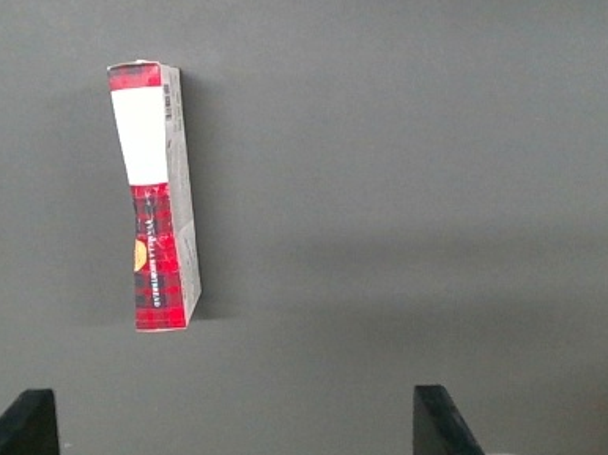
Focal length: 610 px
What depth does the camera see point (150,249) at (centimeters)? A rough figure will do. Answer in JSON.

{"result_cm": 48}

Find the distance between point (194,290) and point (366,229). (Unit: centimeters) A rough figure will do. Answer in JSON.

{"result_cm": 16}

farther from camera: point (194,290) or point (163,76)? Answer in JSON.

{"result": "point (194,290)"}

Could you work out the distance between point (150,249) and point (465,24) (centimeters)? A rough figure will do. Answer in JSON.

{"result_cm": 32}

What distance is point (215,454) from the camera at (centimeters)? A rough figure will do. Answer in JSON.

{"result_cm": 60}

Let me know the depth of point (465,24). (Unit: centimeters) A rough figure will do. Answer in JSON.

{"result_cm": 51}

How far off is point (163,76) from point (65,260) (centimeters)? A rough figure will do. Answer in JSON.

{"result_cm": 20}

